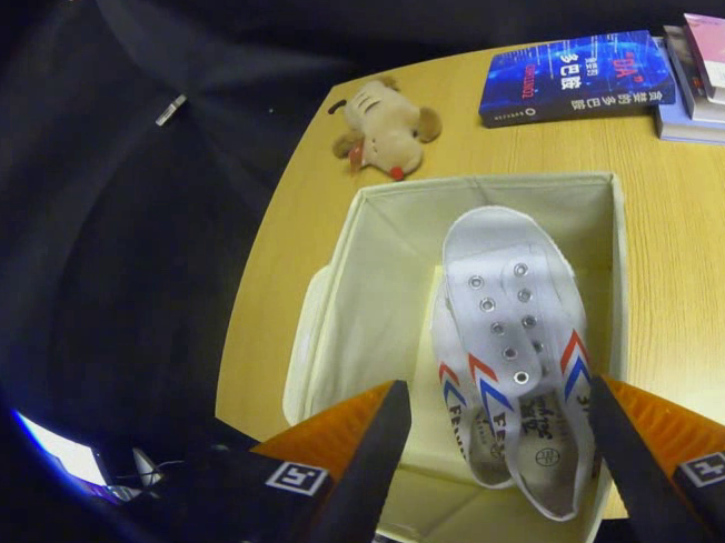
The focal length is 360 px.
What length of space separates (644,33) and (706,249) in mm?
395

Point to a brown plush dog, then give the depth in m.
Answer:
(385, 130), 0.486 m

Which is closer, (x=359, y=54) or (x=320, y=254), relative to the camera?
(x=320, y=254)

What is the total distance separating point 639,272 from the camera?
0.278m

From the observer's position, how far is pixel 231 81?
79.7 cm

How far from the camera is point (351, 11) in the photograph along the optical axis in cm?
57.7

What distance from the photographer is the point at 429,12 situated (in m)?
0.539

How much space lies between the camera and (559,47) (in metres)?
0.393

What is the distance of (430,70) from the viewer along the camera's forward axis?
616 mm

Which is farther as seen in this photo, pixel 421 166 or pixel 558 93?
pixel 421 166

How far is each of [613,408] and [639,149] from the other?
0.396m

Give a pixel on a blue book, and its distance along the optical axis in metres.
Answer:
[574, 77], 0.348 metres

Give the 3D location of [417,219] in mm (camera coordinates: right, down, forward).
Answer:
(46, -51, 304)

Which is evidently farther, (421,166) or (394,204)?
(421,166)

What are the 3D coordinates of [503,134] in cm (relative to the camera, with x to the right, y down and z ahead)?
(18.3, -21.9, 44.4)

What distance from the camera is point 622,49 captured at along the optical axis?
12.39 inches

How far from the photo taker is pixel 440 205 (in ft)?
0.900

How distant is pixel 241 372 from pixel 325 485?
529mm

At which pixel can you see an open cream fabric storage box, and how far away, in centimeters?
(490, 181), 22.5 centimeters

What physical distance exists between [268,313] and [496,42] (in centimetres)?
71.2
